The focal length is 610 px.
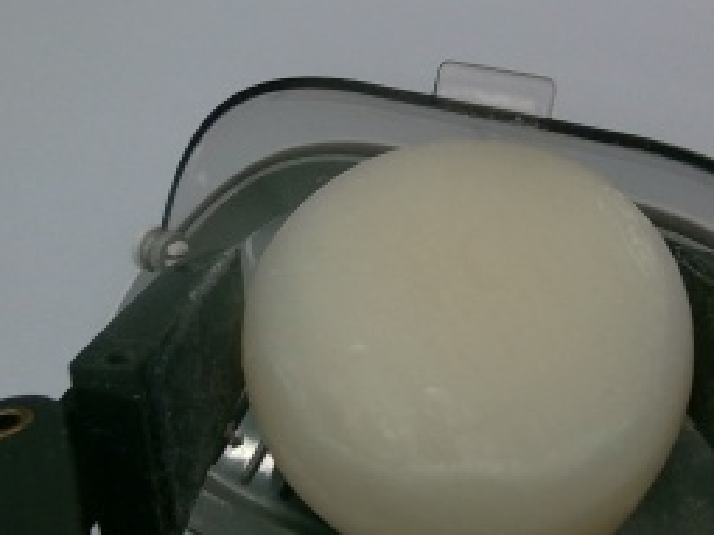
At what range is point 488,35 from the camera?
0.206 meters

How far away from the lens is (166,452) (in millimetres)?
70

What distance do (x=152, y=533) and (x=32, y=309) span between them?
0.152 meters

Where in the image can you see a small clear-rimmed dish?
(707, 194)

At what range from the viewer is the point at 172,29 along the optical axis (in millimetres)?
256

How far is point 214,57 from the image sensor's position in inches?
9.45

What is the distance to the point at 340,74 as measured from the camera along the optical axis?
21.6 cm

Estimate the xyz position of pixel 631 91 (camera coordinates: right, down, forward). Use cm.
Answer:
(8.4, -5.4, 17.8)

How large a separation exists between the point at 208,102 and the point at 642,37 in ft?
0.500

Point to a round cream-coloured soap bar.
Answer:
(463, 340)

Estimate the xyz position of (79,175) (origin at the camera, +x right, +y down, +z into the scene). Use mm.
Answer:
(-99, -33, 226)

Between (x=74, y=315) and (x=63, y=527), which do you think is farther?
(x=74, y=315)

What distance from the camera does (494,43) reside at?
20.4 cm

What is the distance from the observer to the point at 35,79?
0.265 m

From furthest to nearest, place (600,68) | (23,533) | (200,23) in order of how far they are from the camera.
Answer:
(200,23)
(600,68)
(23,533)

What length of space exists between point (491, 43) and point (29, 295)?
17.3 cm

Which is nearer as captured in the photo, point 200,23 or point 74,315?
point 74,315

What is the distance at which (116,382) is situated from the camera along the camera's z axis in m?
0.066

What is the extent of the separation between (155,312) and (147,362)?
0.035ft
